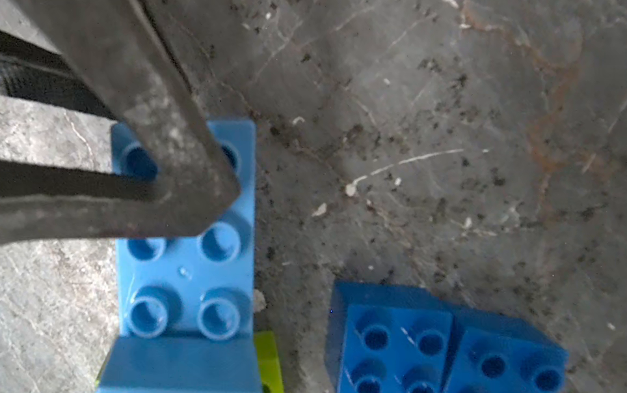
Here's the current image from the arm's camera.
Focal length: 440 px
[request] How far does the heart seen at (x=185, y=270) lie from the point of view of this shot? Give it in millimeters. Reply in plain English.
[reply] The heart seen at (x=185, y=270) sits about 92 mm away.
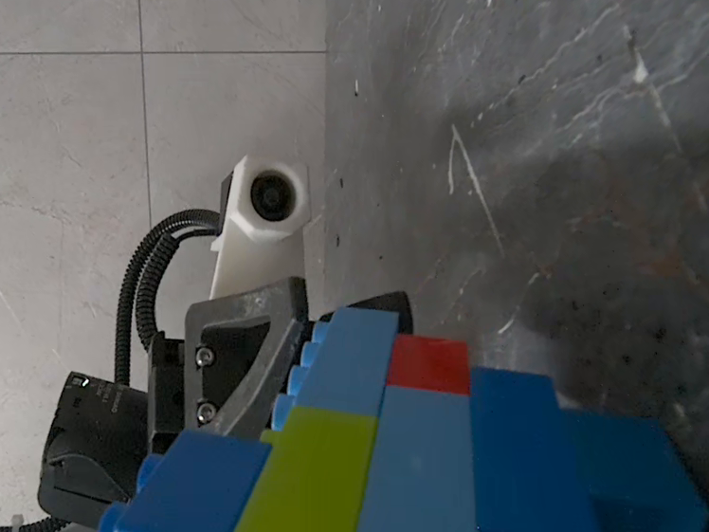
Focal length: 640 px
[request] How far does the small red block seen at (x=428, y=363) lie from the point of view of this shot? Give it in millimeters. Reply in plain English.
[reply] The small red block seen at (x=428, y=363) sits about 138 mm away.
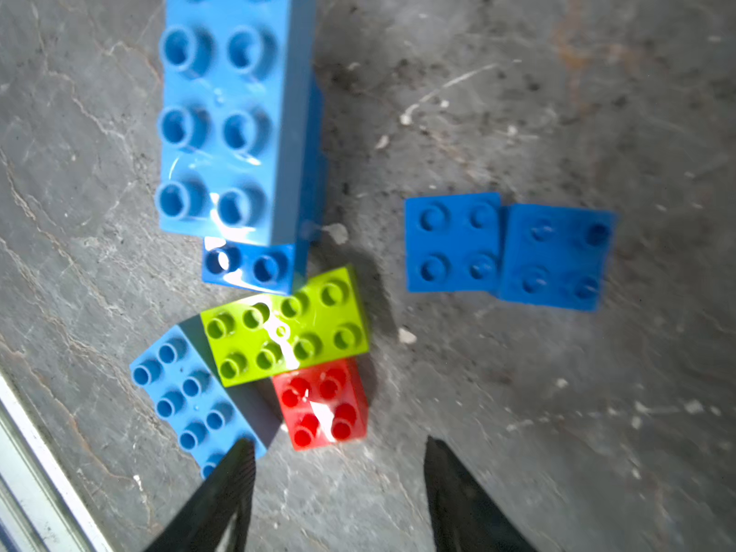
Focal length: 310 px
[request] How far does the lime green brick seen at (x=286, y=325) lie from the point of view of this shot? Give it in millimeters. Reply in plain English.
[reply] The lime green brick seen at (x=286, y=325) sits about 118 mm away.
